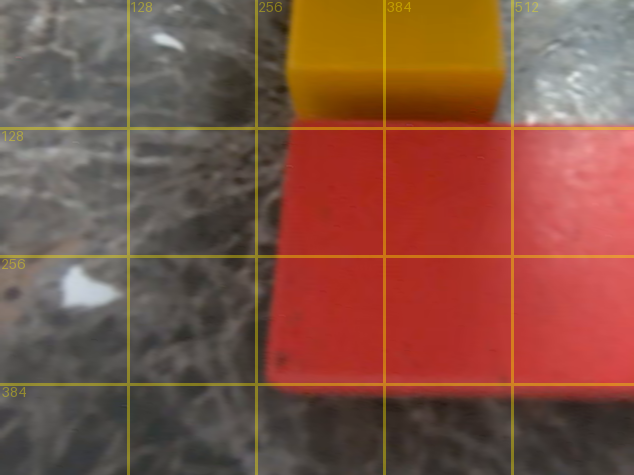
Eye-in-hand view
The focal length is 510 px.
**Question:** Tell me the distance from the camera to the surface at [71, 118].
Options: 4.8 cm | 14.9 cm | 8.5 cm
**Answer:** 8.5 cm

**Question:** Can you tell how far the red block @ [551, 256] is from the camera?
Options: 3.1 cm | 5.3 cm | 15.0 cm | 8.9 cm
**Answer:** 5.3 cm

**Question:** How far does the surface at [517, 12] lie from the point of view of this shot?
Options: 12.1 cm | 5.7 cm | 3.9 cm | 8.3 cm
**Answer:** 8.3 cm

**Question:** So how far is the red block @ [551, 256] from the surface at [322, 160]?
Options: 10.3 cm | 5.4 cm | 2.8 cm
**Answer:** 2.8 cm

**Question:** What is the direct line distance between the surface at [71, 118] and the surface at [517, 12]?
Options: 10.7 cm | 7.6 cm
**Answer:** 7.6 cm

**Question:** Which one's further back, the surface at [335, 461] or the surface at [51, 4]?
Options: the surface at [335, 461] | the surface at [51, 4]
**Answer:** the surface at [51, 4]

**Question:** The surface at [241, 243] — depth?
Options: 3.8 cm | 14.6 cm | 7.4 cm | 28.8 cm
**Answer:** 7.4 cm

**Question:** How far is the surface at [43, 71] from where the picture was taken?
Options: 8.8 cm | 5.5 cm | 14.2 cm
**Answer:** 8.8 cm

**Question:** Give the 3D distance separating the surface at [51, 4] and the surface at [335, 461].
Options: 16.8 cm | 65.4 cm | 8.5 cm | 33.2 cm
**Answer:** 8.5 cm

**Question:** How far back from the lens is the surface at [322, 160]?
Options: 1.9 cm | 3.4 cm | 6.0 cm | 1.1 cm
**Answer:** 6.0 cm

